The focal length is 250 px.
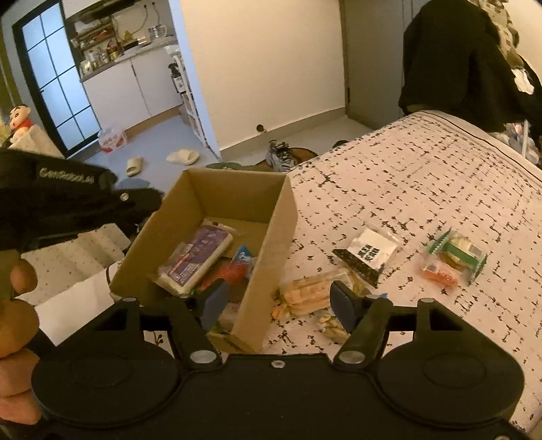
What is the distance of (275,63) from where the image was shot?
1.17 m

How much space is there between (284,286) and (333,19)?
157.0 cm

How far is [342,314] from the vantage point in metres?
0.10

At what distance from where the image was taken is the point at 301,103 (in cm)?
140.6

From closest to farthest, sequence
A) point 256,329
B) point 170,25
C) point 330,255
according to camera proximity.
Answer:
point 256,329, point 330,255, point 170,25

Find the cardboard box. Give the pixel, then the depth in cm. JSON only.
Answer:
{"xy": [282, 216], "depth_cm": 27.9}

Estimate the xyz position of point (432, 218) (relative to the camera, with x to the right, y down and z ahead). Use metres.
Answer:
(0.231, -0.008, 0.331)

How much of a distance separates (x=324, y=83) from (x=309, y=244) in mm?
1401

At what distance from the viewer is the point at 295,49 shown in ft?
3.82

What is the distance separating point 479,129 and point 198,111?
136.1 centimetres

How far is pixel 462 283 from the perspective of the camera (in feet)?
0.82

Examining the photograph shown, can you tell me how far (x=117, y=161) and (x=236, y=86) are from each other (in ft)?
3.94

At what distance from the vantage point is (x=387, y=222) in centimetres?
34.1

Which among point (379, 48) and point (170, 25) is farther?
point (170, 25)

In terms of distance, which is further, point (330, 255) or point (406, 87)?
point (406, 87)

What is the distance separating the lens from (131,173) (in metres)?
1.45

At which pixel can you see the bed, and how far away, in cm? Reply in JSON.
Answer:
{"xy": [422, 176], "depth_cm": 39.1}

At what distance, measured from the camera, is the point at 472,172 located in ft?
1.23

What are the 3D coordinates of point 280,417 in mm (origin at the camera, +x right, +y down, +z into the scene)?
(1, 37, 38)
